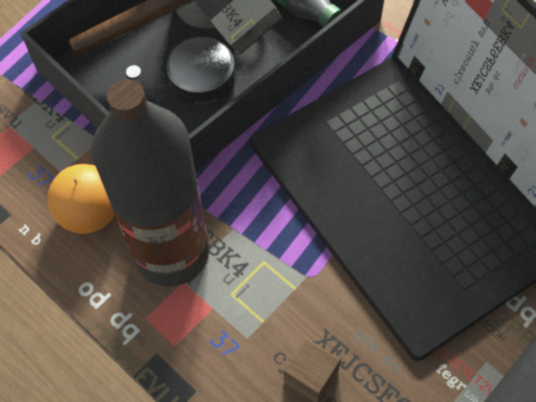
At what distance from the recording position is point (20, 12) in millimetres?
2193

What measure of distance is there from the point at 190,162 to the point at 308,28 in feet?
1.335

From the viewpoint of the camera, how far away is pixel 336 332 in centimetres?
87.8

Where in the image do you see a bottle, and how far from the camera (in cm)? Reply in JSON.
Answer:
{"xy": [152, 186], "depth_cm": 70.0}

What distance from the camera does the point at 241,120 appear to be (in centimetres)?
97.0

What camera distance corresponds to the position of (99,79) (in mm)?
1035

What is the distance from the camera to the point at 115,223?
0.943m

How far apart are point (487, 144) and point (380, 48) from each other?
20.6 centimetres

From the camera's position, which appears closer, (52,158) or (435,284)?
(435,284)

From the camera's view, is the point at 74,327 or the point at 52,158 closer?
the point at 52,158

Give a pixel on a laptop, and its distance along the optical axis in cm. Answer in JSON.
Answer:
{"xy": [425, 169], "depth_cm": 95.6}

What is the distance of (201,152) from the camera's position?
0.949 meters

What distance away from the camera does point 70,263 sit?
3.018 feet

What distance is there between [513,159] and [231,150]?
33.4cm

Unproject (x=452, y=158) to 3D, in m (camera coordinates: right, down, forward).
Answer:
(0.221, -0.051, 0.962)

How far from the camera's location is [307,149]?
97.2 centimetres

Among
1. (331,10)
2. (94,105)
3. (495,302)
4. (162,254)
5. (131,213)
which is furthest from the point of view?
(331,10)

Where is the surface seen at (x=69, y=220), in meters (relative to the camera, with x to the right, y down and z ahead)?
(-0.219, 0.022, 0.887)

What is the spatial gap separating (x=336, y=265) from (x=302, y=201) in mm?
85
